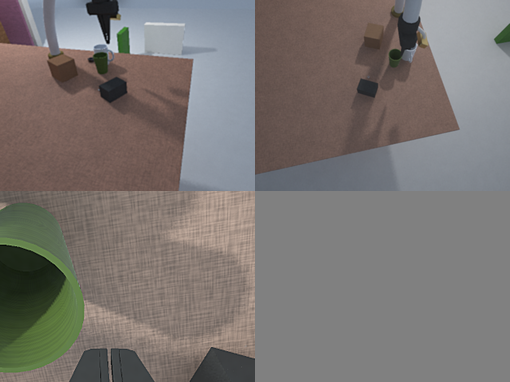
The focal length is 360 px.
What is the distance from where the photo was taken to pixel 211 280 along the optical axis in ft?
0.873

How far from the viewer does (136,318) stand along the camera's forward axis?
0.273 meters

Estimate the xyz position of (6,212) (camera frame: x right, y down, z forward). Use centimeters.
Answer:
(-6.6, -4.0, 18.9)

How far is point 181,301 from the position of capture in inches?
10.67

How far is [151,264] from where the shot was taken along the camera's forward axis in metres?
0.253

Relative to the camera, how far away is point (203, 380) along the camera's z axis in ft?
0.960

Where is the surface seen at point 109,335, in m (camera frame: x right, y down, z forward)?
(-0.014, 0.038, 0.277)

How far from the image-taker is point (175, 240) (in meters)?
0.247

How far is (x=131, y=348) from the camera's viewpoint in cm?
28.6

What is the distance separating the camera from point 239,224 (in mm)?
248

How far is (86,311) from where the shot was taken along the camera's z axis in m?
0.264
